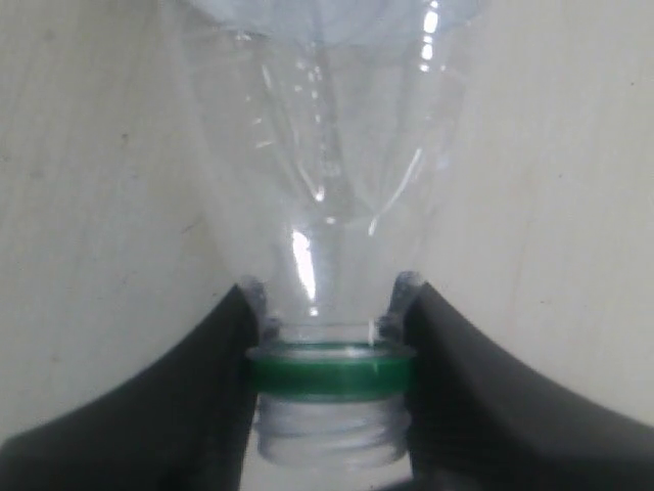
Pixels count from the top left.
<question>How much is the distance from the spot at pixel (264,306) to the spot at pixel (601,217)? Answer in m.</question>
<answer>0.103</answer>
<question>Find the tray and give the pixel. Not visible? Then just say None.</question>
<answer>None</answer>
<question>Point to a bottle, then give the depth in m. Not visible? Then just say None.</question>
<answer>(327,174), 0.135 m</answer>
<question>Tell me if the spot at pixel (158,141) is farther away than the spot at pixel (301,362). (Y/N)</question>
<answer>Y</answer>
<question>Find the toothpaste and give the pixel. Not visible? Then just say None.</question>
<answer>None</answer>
